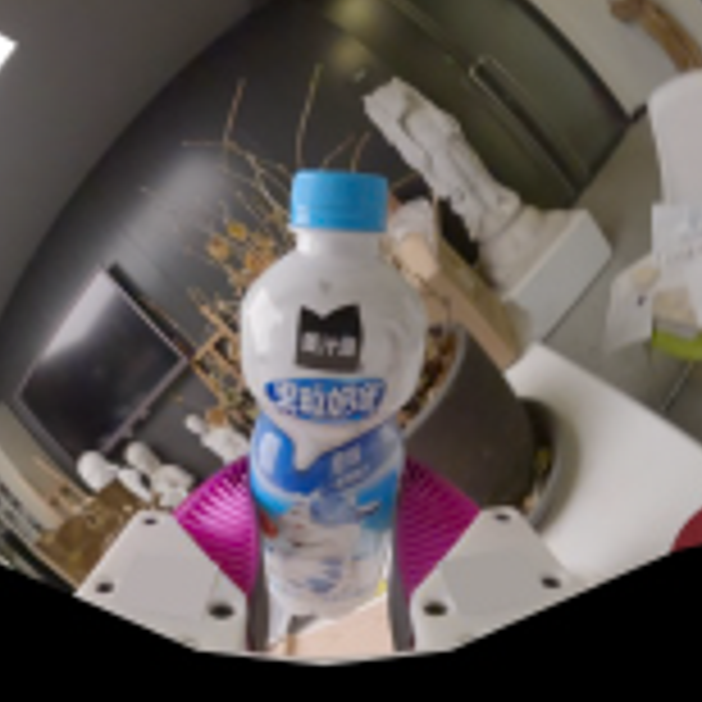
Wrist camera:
depth of the surface at [485, 148]
8.4 ft.

depth of the surface at [98, 47]
4.1 ft.

depth of the surface at [480, 503]
1.3 ft.

depth of the surface at [380, 139]
7.6 ft.

depth of the surface at [20, 275]
7.4 ft.

